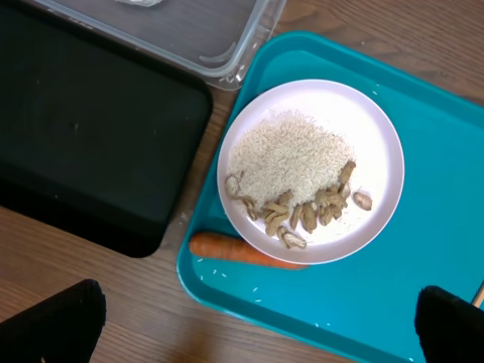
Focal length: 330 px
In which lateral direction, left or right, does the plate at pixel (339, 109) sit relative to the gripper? right
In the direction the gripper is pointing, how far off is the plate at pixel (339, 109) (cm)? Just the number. 25.7
